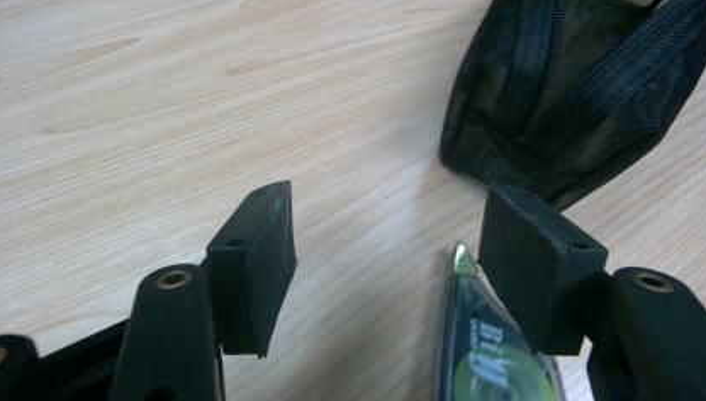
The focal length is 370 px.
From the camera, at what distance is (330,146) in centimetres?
17.5

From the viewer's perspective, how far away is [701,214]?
160 millimetres

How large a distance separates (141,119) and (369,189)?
0.388ft

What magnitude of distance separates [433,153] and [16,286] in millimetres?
177

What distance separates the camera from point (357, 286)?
0.140 metres

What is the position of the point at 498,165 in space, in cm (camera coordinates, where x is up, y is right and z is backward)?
(1.4, 5.8, -14.5)

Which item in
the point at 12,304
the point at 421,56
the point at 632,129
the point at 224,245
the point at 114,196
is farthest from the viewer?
the point at 421,56

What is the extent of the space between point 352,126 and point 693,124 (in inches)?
6.92

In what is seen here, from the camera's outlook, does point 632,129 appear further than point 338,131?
No

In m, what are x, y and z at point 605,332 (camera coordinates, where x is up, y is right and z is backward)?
(-0.025, 0.047, -0.068)

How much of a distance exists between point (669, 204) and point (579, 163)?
0.243 ft

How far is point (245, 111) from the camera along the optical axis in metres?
0.186

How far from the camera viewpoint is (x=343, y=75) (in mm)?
200

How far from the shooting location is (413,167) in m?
0.170

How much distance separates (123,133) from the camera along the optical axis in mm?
177

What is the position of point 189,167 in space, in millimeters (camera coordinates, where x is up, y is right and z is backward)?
(15, -74, -167)

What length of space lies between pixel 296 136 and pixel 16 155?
12.9 centimetres

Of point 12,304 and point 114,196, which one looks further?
point 114,196

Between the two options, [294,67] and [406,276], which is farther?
[294,67]

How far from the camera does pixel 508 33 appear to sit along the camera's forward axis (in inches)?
4.87

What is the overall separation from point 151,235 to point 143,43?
0.421ft

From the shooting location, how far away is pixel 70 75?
0.647ft

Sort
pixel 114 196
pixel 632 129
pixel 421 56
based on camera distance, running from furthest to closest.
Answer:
pixel 421 56, pixel 114 196, pixel 632 129
